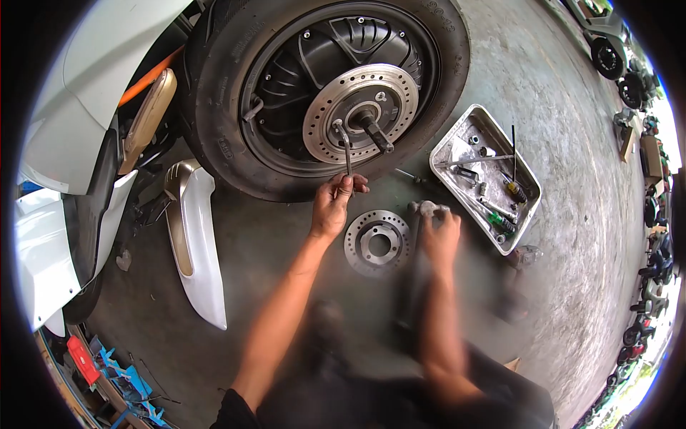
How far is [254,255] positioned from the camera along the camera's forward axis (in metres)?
0.540

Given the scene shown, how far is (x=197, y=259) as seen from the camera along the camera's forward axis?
0.476 metres

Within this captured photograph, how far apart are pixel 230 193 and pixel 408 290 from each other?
552mm

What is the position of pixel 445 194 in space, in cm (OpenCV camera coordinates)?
(24.6, -7.6, 54.0)

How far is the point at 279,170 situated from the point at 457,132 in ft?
1.628

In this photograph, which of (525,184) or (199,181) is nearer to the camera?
(199,181)

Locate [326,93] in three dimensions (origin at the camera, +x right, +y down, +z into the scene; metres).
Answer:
(-0.029, -0.143, 0.212)

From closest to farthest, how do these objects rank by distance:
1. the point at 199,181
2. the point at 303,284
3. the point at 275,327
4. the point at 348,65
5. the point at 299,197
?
the point at 348,65 < the point at 275,327 < the point at 303,284 < the point at 299,197 < the point at 199,181

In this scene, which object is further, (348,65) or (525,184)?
(525,184)

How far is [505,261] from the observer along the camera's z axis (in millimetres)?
567

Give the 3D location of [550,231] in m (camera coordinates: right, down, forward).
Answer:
(0.768, 0.033, 0.588)

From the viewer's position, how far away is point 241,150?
263 millimetres

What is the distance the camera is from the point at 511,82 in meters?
0.532

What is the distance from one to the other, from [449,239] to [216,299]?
2.039 feet

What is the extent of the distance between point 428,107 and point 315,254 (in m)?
0.336

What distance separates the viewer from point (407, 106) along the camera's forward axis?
11.18 inches

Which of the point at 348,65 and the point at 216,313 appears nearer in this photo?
the point at 348,65

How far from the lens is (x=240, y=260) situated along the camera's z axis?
543 mm

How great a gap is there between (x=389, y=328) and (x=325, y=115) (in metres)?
0.542

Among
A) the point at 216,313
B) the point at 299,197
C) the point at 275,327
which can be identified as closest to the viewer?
the point at 275,327

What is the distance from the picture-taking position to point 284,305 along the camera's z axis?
1.051 feet

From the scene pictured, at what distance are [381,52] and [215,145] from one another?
0.243 meters

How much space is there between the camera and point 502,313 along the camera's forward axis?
1.933ft
